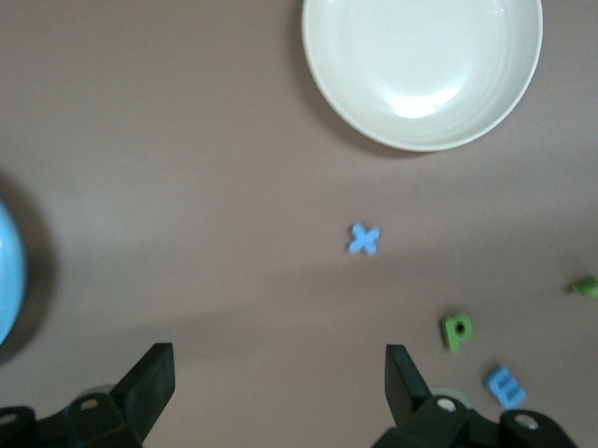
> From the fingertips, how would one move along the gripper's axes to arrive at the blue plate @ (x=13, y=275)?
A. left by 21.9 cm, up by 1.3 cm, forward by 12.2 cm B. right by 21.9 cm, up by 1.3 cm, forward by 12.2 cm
A
